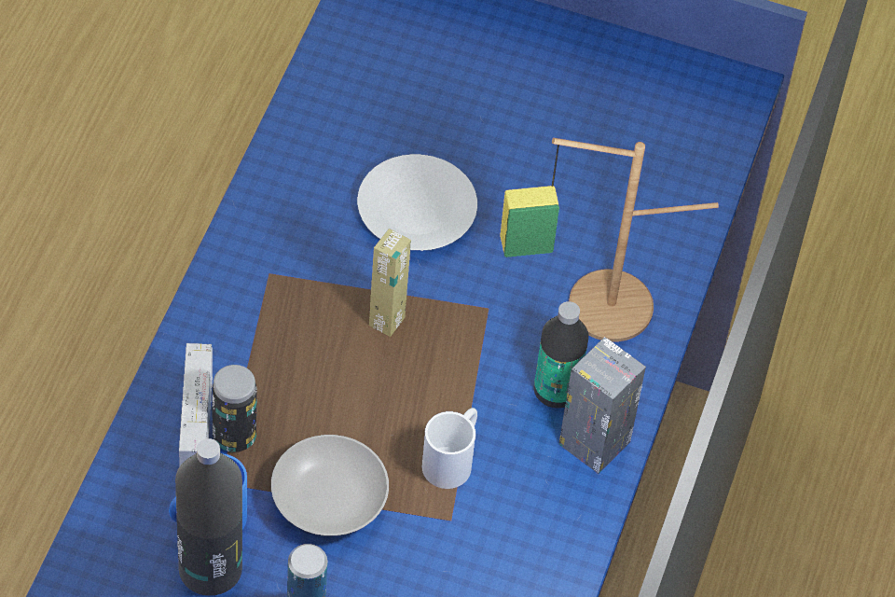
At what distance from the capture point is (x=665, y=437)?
17.159ft

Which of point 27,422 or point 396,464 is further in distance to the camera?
point 27,422

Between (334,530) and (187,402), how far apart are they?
0.893ft

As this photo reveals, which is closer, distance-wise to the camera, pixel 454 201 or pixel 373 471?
pixel 373 471

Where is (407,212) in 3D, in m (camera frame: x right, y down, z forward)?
(-0.060, -0.130, 4.341)

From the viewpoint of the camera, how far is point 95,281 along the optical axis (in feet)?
17.569

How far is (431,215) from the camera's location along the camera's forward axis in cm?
433.9

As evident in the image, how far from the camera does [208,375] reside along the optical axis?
4.047 meters

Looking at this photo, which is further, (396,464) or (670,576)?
(396,464)

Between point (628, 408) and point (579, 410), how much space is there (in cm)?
7.0

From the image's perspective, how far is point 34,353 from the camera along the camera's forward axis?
525.5 centimetres

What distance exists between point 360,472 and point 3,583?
114.6 centimetres

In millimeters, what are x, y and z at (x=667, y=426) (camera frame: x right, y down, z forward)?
(401, 234, 5243)

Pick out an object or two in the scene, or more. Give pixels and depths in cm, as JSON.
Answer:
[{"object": "box", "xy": [196, 398], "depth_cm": 402.3}, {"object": "bowl", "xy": [330, 485], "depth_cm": 405.5}]

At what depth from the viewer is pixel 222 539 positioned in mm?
3832

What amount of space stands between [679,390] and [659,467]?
0.573 feet

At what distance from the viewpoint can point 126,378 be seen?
17.176 ft

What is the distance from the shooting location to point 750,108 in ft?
14.769
